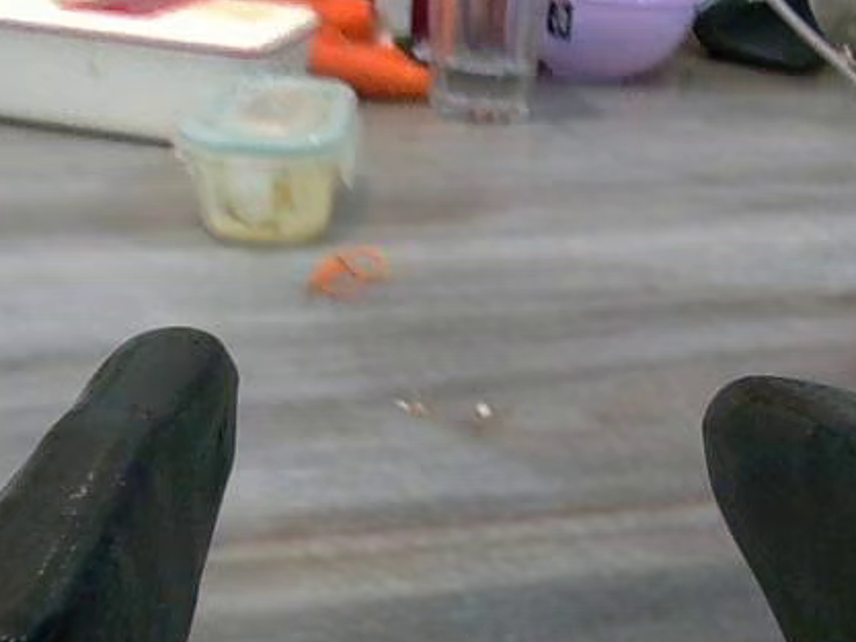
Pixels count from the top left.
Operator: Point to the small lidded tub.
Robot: (267,154)
